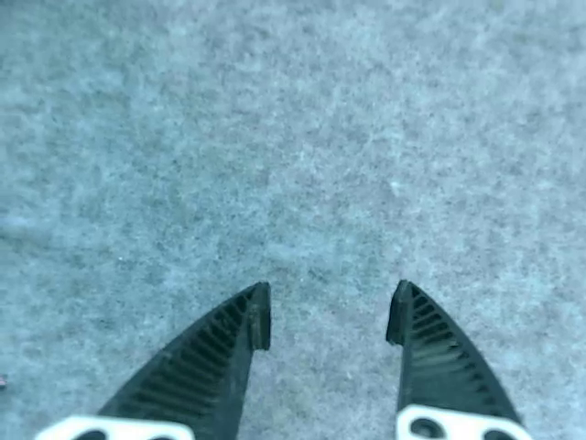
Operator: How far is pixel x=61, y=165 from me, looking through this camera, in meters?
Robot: 0.126 meters.
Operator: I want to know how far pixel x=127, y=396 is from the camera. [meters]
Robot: 0.081 meters.
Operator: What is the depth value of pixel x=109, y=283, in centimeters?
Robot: 12.8 centimeters.
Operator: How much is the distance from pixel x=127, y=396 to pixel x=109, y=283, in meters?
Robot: 0.056 meters.
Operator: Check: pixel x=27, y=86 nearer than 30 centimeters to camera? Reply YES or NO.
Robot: YES.
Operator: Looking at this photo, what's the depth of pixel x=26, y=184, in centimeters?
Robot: 12.6 centimeters.
